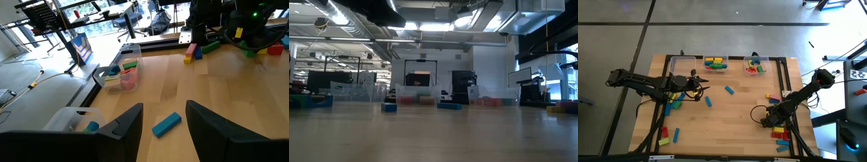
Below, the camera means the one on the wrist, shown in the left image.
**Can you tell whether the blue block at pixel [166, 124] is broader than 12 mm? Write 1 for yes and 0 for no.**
1

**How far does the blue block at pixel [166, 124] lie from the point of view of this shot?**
Depth: 35.1 cm.

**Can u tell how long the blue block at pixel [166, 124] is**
Roughly 7.9 cm.

